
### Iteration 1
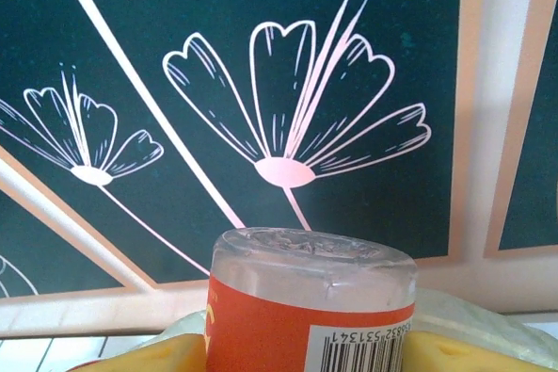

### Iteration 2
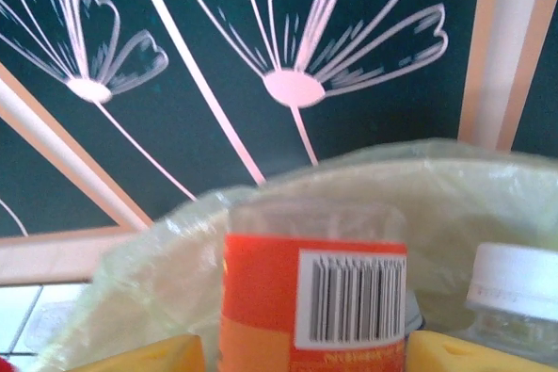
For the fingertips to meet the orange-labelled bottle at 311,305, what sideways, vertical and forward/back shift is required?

0.1 centimetres right; 1.9 centimetres up; 0.4 centimetres back.

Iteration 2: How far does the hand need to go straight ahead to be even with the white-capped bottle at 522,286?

~2.9 centimetres.

